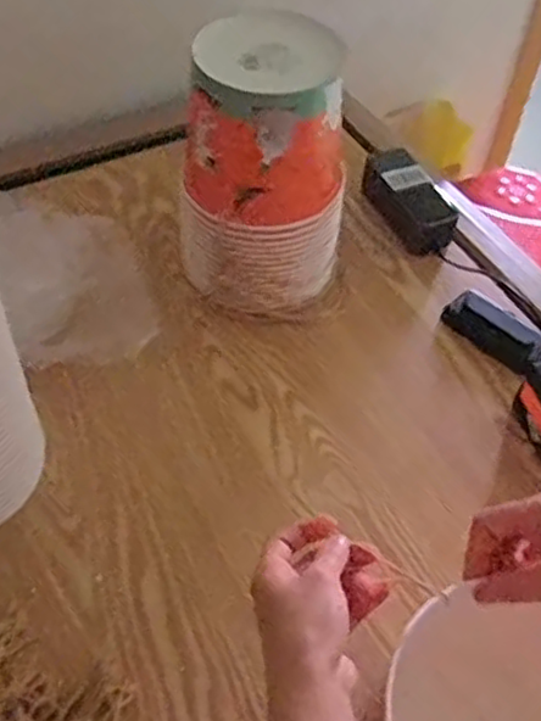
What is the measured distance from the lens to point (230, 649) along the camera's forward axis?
615 millimetres

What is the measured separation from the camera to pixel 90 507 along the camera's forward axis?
0.681m

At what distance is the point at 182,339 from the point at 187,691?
0.333 meters

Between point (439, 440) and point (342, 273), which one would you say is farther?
point (342, 273)

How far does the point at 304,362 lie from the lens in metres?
0.788

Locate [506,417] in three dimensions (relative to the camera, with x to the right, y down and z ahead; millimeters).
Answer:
(224, 54, 753)

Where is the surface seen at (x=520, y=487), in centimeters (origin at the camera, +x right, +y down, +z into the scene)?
(22.4, 11.4, 71.0)

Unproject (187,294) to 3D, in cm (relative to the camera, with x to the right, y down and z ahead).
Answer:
(-8.6, -6.9, 81.9)

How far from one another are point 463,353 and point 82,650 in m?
0.448

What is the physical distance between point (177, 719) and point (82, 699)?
0.069 m

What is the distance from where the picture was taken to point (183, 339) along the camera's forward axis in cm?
79.1

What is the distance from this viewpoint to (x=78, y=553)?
0.652 metres

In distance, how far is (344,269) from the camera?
87.4 cm

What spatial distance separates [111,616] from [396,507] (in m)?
0.255

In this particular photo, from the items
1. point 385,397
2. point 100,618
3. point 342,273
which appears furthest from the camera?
point 342,273

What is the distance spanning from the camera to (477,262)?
865 millimetres

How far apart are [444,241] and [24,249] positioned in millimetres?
436

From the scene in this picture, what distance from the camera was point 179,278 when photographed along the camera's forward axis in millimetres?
827

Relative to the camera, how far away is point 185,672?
59.8cm

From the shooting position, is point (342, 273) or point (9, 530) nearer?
point (9, 530)

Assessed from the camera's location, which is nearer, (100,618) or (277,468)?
(100,618)

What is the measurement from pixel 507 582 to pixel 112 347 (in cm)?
43.5

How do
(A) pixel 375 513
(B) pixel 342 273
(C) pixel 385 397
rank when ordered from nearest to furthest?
1. (A) pixel 375 513
2. (C) pixel 385 397
3. (B) pixel 342 273
